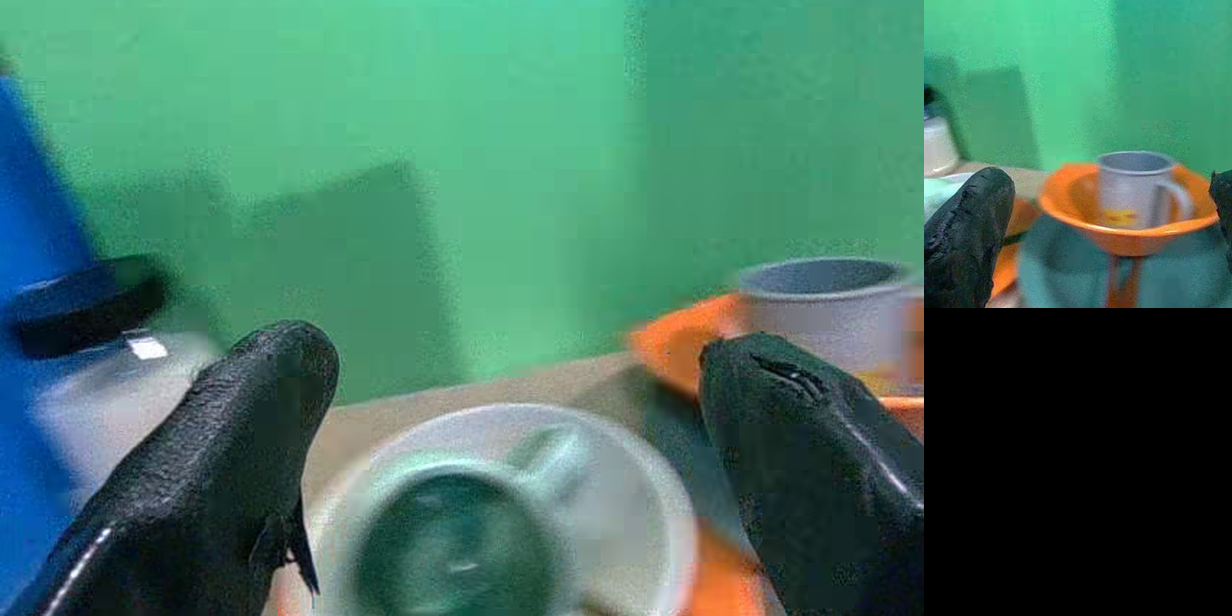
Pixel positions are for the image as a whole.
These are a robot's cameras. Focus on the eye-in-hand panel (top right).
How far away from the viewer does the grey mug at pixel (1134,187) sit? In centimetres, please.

26.8 cm.

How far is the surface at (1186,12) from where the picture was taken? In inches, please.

12.4 in.

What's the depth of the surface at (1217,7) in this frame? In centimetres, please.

29.8 cm.

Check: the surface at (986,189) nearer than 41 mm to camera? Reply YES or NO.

NO.

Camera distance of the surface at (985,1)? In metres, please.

0.429 m.

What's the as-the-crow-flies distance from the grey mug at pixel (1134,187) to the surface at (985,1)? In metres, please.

0.339 m.

